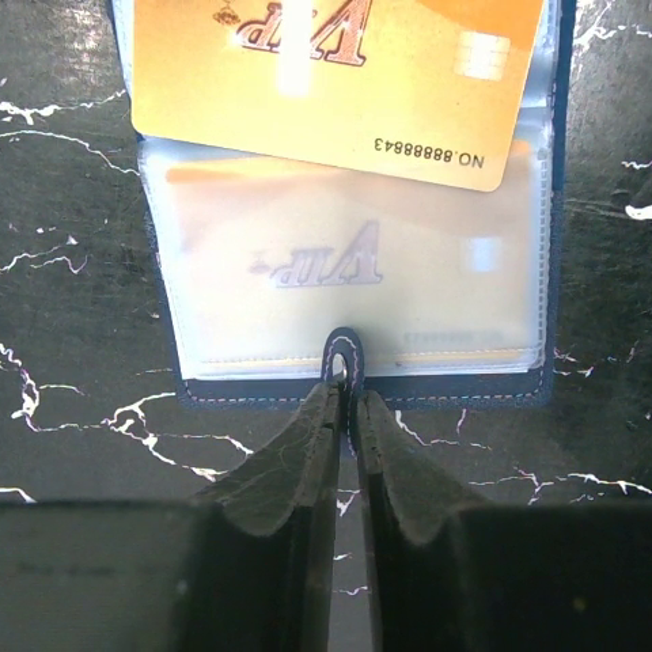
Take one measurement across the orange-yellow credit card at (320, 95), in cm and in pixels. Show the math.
Real span ≈ 8.6 cm
Edges: (132, 95), (520, 95)
Apparent span = 520 - 132 = 388 px
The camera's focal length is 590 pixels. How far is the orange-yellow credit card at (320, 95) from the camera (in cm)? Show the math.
Distance from the camera = focal length × real span / apparent span = 590 × 8.6 / 388 = 13.1 cm
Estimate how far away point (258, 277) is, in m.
0.148
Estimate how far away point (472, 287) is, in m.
0.145
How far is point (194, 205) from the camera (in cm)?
14.3
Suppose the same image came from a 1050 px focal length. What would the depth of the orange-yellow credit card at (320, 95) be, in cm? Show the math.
Distance from the camera = focal length × real span / apparent span = 1050 × 8.6 / 388 = 23.3 cm
